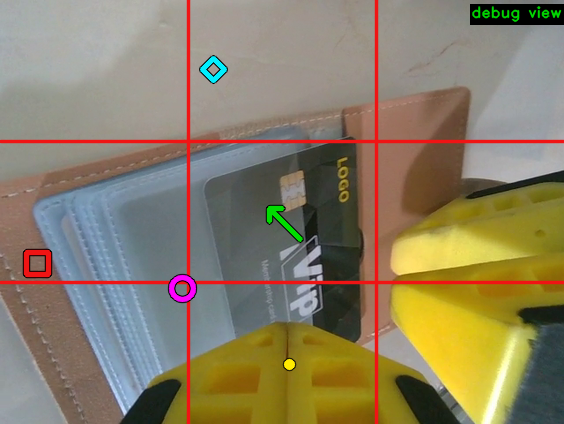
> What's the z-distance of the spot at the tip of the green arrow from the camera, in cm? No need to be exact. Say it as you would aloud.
eleven centimetres
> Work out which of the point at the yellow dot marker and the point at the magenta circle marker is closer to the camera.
the point at the yellow dot marker
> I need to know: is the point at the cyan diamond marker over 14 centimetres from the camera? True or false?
false
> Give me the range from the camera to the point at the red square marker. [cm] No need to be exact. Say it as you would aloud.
eight centimetres
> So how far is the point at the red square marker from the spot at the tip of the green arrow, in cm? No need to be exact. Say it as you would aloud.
six centimetres
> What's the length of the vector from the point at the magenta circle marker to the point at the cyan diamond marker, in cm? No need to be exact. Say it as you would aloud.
six centimetres
